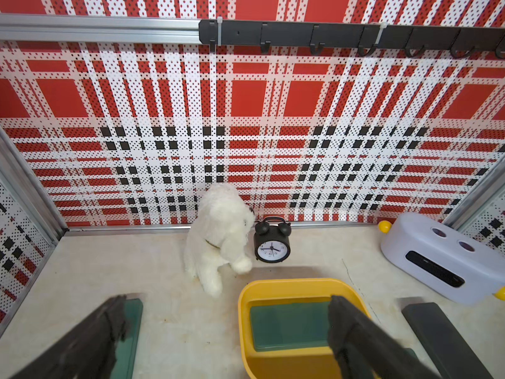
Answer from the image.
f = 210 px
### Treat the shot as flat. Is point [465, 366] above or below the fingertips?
below

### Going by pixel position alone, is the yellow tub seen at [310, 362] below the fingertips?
yes

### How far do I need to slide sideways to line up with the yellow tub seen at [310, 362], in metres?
0.156 metres right

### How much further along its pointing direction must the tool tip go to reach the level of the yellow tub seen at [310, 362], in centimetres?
14.7 centimetres

